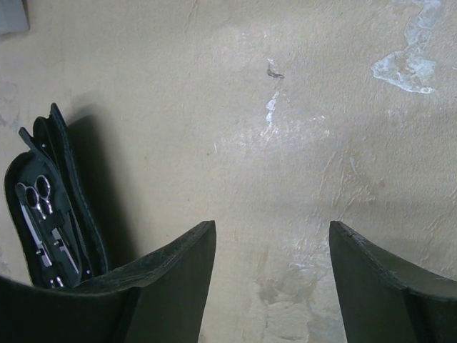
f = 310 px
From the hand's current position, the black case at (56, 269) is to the left.
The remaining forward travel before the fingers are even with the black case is 7 centimetres.
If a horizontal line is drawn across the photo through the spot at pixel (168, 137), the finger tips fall below it.
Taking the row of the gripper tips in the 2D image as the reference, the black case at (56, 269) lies below it.
